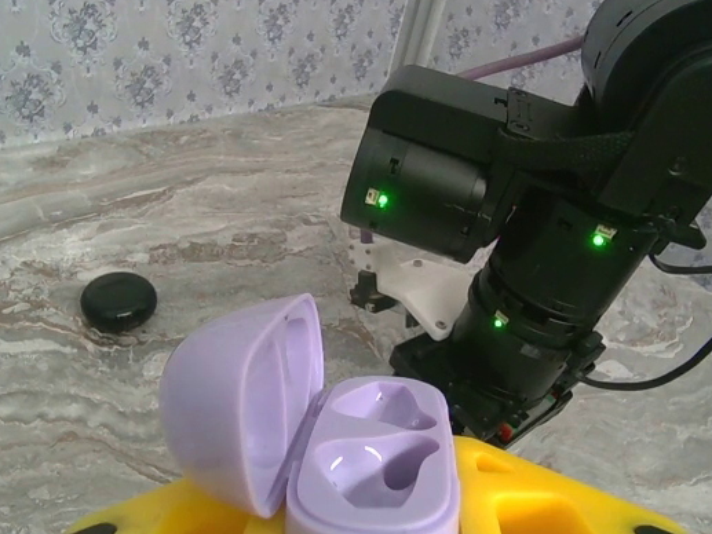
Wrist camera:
Query: Is the open lilac charging case at x=364, y=481 nearer to the point the photo was taken from than point x=393, y=127? Reply YES or NO.
Result: YES
Query: Give me the depth of point x=529, y=120. In centimeters, please. Round it. Digits only.
Result: 21
Query: How far does point x=29, y=478 lie from the point of view of this shot? In centimeters, please. Round it. Digits only.
Result: 29
Query: Please determine whether point x=427, y=15 is closer to the camera than point x=4, y=14. Reply YES or NO.
Result: NO
Query: What depth does the camera see point x=484, y=19 at? In centimeters, please. Round it. Digits only.
Result: 77
Query: How far into the scene is point x=490, y=80, counting from the camera? In centimeters, please. Round it. Digits only.
Result: 79
Query: Can you measure the open lilac charging case at x=364, y=481 to point x=29, y=478? In centimeters, please. Round it. Digits only.
Result: 29
